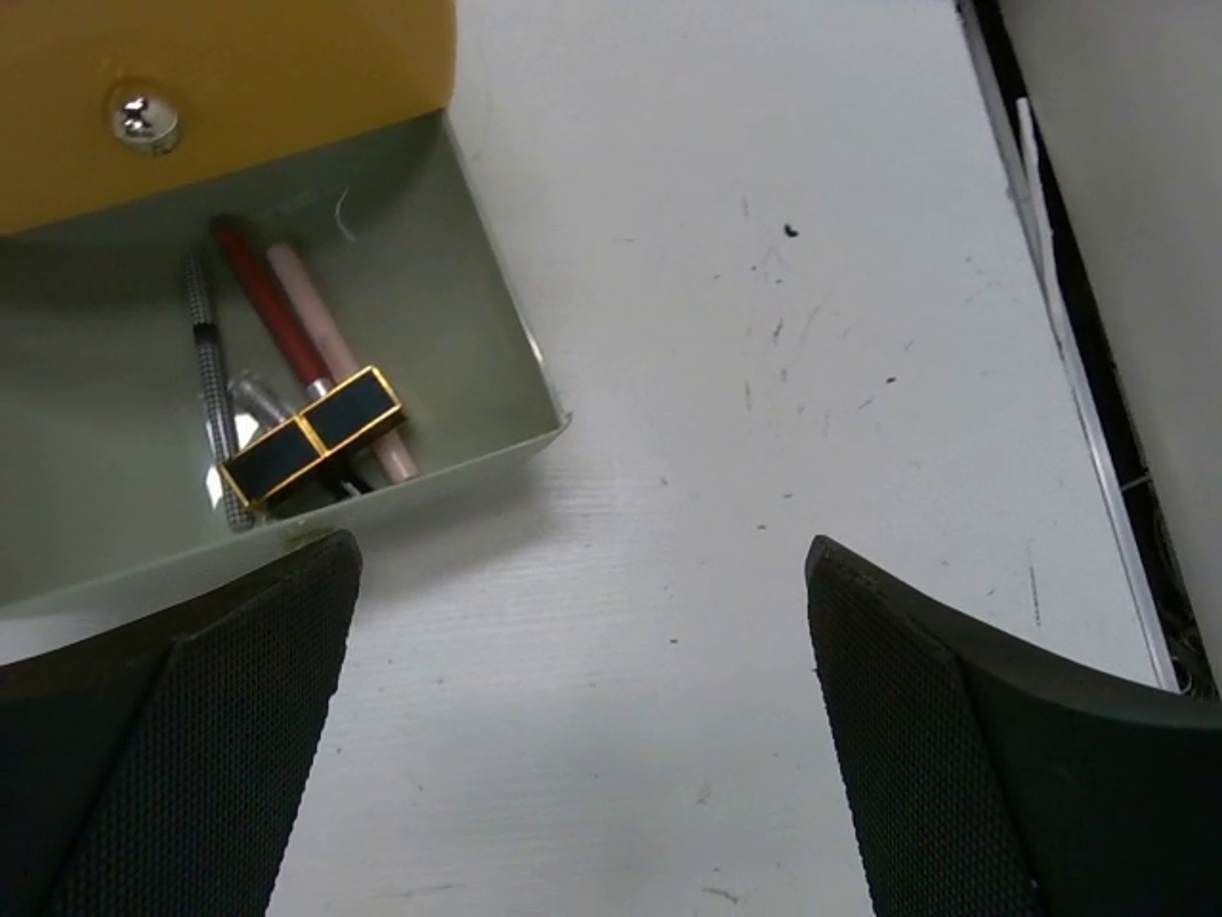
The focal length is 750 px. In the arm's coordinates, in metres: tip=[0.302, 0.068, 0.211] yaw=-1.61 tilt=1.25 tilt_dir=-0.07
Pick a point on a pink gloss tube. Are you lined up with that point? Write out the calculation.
Pink gloss tube: at (312, 310)
Going straight down, the gripper lands at: (553, 663)
Error right in the image ≈ -0.116 m
Error up in the image ≈ 0.152 m
Image right, in the arm's axes = (cos(yaw), sin(yaw)) = (cos(-1.61), sin(-1.61)) = (-0.039, -0.999)
Image up, in the arm's axes = (-sin(yaw), cos(yaw)) = (0.999, -0.039)
Move = error right × image right + error up × image up = -0.116 × (-0.039, -0.999) + 0.152 × (0.999, -0.039) = (0.156, 0.110) m
Goal = tip + move = (0.302, 0.068) + (0.156, 0.110) = (0.458, 0.178) m
Distance to move = √(0.156² + 0.110²) = 0.191 m
Lined up (within 0.02 m)? 0.191 ≥ 0.02, so no
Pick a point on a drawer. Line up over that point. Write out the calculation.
Drawer: at (107, 482)
Going straight down, the gripper lands at: (553, 663)
Error right in the image ≈ -0.199 m
Error up in the image ≈ 0.072 m
Image right, in the arm's axes = (cos(yaw), sin(yaw)) = (cos(-1.61), sin(-1.61)) = (-0.039, -0.999)
Image up, in the arm's axes = (-sin(yaw), cos(yaw)) = (0.999, -0.039)
Move = error right × image right + error up × image up = -0.199 × (-0.039, -0.999) + 0.072 × (0.999, -0.039) = (0.080, 0.196) m
Goal = tip + move = (0.302, 0.068) + (0.080, 0.196) = (0.382, 0.264) m
Distance to move = √(0.080² + 0.196²) = 0.212 m
Lined up before moving (within 0.02 m)? 0.212 ≥ 0.02, so no
